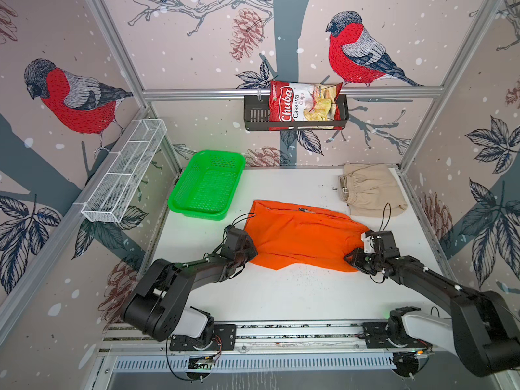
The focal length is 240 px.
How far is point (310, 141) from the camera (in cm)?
116.9
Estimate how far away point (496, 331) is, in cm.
43.4
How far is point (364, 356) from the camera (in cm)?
72.0
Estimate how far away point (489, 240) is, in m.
0.76
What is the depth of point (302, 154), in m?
1.23
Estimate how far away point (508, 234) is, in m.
0.69
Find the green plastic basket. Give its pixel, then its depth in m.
(207, 188), 1.150 m
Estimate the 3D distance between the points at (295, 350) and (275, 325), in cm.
9.3
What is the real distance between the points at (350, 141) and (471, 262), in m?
0.68
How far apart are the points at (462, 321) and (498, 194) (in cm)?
49.9
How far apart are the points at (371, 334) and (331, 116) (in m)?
0.76
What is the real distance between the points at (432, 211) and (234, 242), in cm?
88.2
